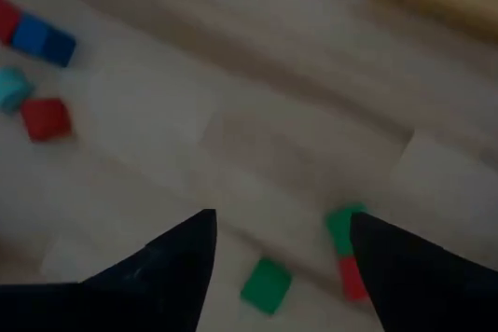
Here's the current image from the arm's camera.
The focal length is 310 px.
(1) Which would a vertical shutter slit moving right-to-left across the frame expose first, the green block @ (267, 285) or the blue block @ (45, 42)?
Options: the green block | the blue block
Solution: the green block
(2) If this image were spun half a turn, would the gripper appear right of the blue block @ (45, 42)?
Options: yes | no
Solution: no
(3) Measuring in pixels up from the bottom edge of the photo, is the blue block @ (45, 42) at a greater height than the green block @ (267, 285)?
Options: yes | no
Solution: yes
